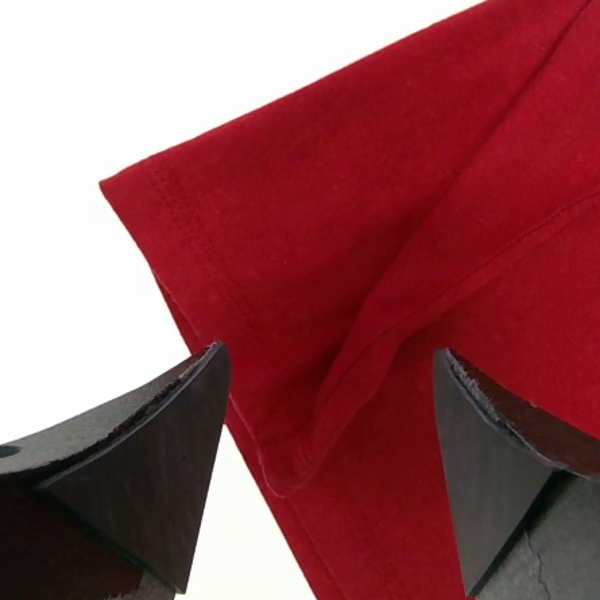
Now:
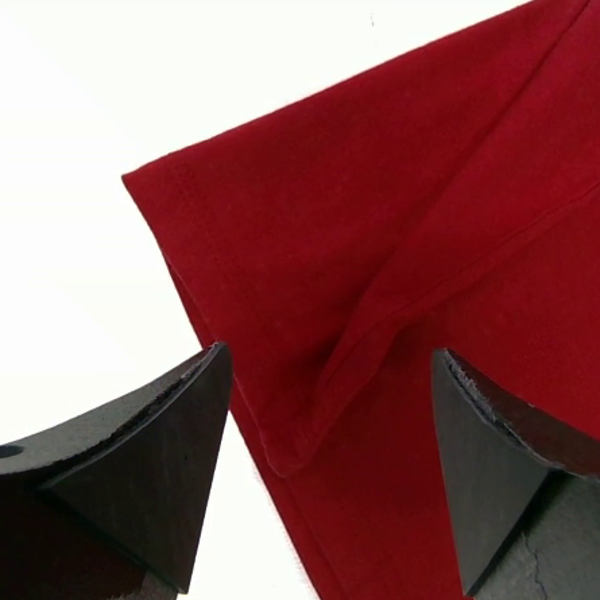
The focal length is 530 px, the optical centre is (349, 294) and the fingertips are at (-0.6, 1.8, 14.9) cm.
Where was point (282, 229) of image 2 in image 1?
[275, 235]
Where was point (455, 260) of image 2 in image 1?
[462, 263]
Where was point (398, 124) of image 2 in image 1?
[399, 117]
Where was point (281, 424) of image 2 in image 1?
[280, 441]
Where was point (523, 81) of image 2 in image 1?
[537, 65]
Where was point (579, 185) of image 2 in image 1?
[596, 178]
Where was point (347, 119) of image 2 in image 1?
[343, 112]
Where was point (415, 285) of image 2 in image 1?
[420, 291]
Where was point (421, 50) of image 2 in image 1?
[424, 33]
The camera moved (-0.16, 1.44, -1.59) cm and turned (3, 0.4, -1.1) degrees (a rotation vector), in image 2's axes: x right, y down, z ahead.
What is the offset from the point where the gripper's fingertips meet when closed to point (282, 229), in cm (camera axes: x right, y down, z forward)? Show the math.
Same point in image 1: (275, 235)
Lens distortion: small
Corrected for the turn = (275, 235) rotated by (-3, -0.4, 1.1) degrees = (272, 261)
Disparity in y = 261 - 229 = 32 px
Pixels from centre = 261 - 294 = -33 px
Depth = (focal length × move down - pixels from centre × move ahead) / disparity = (530 × 1.44 - (-33) × (-1.59)) / 32 = (763.2 - 52.47) / 32 = 710.73 / 32 = 22.2 cm
Right of the camera = (x - centre x) × depth / focal length = (282 - 349) × 22.2 / 530 = -2.8 cm
Down from the camera = (y - centre y) × depth / focal length = (229 - 294) × 22.2 / 530 = -2.7 cm
From the fingertips = (right, down, depth) - fingertips = (-2.8, -2.7, 22.2) - (-0.6, 1.8, 14.9) = (-2.2, -4.5, 7.3) cm
Would the fingertips close on that exact spot? no
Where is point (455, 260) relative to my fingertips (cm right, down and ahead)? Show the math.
Same point in image 1: (462, 263)
Lens distortion: small
Corrected for the turn = (462, 263) rotated by (-3, -0.4, 1.1) degrees = (458, 293)
Disparity in y = 293 - 260 = 33 px
Pixels from centre = 293 - 294 = -1 px
Depth = (focal length × move down - pixels from centre × move ahead) / disparity = (530 × 1.44 - (-1) × (-1.59)) / 33 = (763.2 - 1.59) / 33 = 761.61 / 33 = 23.1 cm
Right of the camera = (x - centre x) × depth / focal length = (455 - 349) × 23.1 / 530 = 4.6 cm
Down from the camera = (y - centre y) × depth / focal length = (260 - 294) × 23.1 / 530 = -1.5 cm
From the fingertips = (right, down, depth) - fingertips = (4.6, -1.5, 23.1) - (-0.6, 1.8, 14.9) = (5.2, -3.3, 8.2) cm
Would the fingertips close on that exact spot? no
